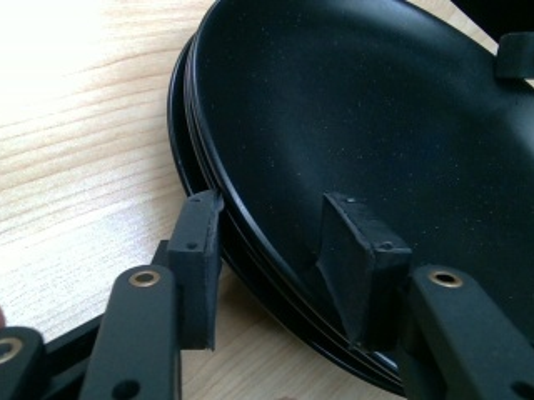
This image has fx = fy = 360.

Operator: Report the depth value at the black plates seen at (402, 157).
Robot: Approx. 187mm.
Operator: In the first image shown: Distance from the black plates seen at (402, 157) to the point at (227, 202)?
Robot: Approx. 122mm.
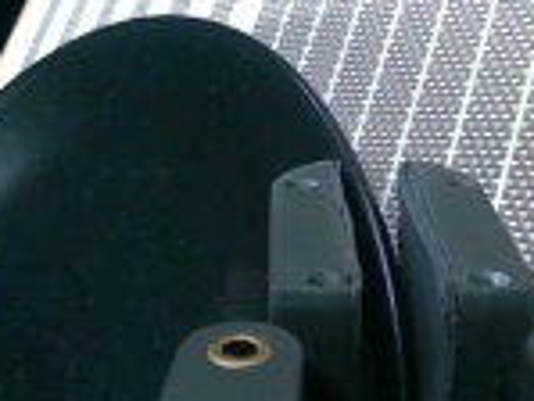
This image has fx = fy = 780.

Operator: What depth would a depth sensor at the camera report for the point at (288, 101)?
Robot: Approx. 149mm.
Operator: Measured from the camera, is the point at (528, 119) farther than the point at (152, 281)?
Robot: No.
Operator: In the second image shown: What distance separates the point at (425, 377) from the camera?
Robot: Approx. 83mm.
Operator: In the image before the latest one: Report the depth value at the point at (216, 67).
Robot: Approx. 138mm.
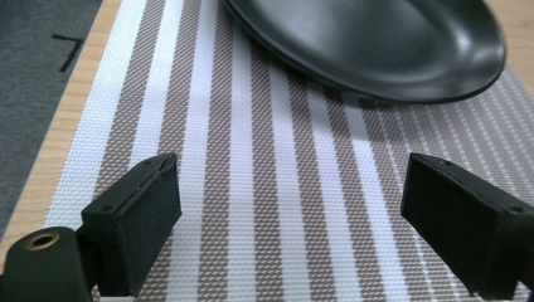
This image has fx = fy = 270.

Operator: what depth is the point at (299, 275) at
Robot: Approx. 114mm.
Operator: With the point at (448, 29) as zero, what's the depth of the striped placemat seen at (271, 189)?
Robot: Approx. -82mm.
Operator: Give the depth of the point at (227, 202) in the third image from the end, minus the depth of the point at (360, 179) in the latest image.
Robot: -47mm.
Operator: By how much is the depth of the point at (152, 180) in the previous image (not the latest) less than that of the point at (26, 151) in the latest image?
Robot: 542mm.
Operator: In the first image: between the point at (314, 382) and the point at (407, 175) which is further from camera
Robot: The point at (407, 175).
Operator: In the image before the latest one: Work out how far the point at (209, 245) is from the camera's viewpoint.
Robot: Approx. 175mm.
